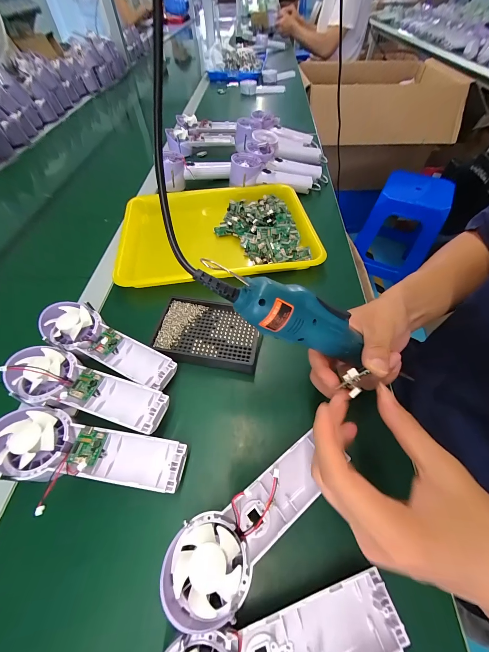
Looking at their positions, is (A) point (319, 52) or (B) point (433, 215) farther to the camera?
(A) point (319, 52)

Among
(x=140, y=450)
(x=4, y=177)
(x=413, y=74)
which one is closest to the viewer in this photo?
(x=140, y=450)

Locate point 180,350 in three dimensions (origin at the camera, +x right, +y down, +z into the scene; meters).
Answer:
(-0.082, 0.031, 0.321)

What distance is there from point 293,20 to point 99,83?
134.3 centimetres

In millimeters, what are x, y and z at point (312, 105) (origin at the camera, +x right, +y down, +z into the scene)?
(271, -879, 1004)

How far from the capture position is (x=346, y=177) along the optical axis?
4.231 ft

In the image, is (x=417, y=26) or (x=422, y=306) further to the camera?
(x=417, y=26)

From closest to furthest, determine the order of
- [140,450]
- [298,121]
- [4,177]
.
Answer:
[140,450]
[4,177]
[298,121]

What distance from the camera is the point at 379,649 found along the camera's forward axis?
6.74 inches

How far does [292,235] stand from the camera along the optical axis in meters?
0.444

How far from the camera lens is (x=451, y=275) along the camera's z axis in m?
0.312

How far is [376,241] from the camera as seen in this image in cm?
142.2

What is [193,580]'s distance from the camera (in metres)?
0.177

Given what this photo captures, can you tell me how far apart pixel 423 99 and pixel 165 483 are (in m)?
1.624

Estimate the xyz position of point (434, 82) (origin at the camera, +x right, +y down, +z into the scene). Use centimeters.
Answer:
(81.6, -104.5, 108.2)

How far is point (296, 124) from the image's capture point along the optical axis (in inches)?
44.98

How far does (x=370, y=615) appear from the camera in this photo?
0.186 meters

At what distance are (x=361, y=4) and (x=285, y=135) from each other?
1.881 metres

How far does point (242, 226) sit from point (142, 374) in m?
0.301

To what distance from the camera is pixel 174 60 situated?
1.738m

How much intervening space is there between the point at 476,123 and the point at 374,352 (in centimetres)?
231.3

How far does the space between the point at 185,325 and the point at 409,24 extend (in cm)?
275.1

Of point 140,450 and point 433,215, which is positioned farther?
point 433,215
